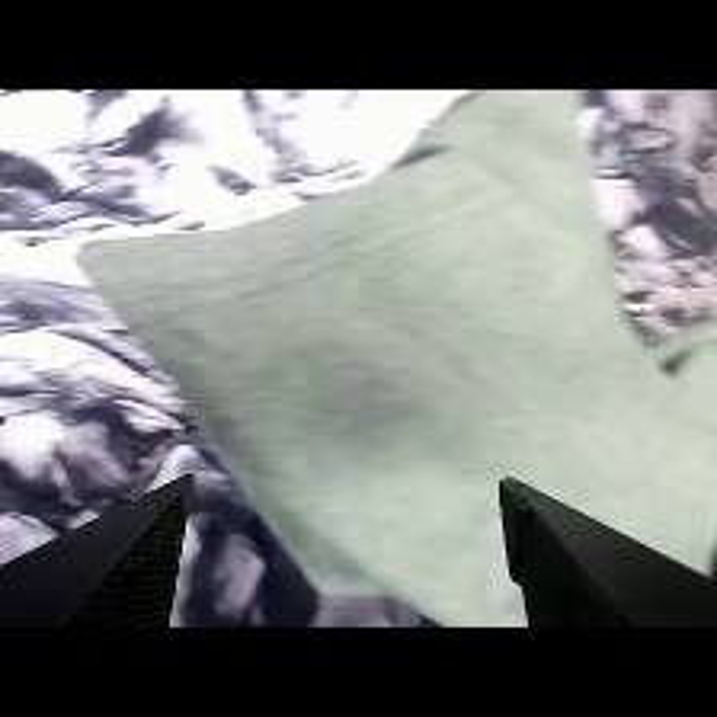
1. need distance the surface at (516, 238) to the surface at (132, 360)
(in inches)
6.9
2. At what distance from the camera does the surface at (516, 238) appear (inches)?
13.3
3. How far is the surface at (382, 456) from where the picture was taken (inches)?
12.1
